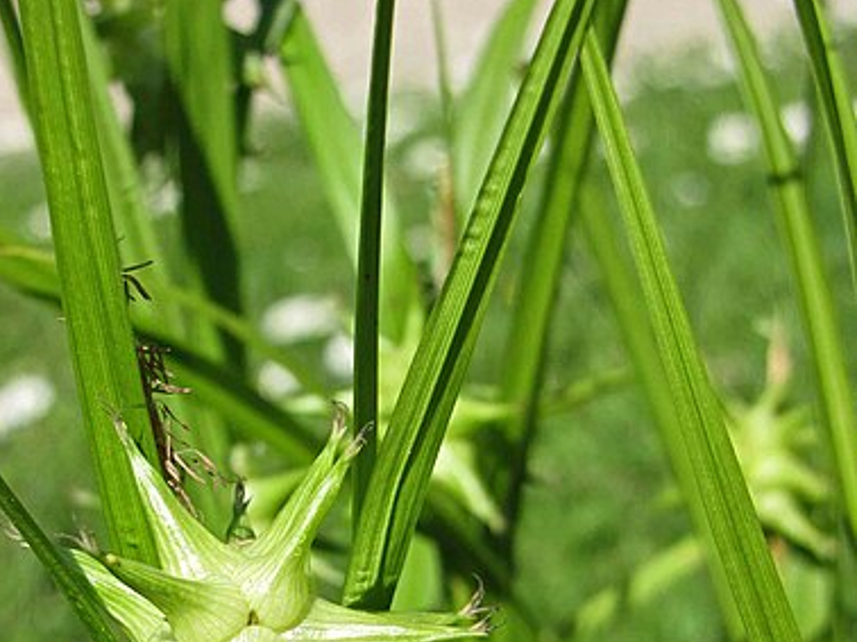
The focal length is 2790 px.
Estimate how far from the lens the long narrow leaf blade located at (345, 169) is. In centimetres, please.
23.0 cm.
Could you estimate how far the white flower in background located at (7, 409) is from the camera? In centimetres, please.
57.6 cm.
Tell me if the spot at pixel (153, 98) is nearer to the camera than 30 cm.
Yes.
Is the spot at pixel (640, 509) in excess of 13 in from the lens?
Yes.
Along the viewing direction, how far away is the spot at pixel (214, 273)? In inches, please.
9.0 in.
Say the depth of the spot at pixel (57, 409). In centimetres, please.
58.4 cm.
